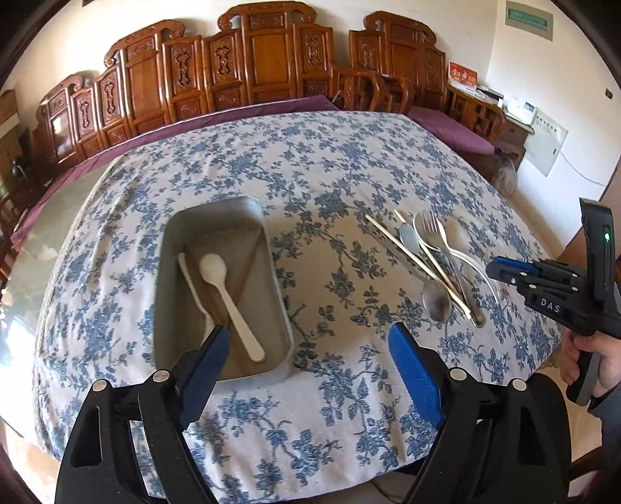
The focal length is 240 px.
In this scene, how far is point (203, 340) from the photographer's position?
21.9cm

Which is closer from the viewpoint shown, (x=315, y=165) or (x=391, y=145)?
(x=315, y=165)

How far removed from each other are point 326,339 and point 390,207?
0.234 metres

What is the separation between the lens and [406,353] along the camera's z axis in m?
0.095

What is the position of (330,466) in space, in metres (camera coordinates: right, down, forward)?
(0.018, 0.179, 0.154)

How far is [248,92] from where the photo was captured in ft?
3.302

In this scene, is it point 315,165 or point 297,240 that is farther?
point 315,165

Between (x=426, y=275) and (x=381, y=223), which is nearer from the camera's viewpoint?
(x=426, y=275)

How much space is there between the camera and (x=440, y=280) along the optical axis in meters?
0.269

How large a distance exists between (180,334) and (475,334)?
33.6cm

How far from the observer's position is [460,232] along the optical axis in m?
0.329

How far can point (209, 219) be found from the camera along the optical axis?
11.35 inches

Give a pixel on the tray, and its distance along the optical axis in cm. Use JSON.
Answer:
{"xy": [170, 248], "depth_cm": 25.2}

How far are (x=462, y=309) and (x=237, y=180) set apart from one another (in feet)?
1.318

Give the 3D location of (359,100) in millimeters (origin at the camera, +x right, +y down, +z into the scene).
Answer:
(209, -694, 824)

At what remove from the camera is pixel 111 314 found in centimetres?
23.1

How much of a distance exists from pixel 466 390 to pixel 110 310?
1.210 feet

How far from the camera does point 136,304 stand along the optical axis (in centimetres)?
24.3
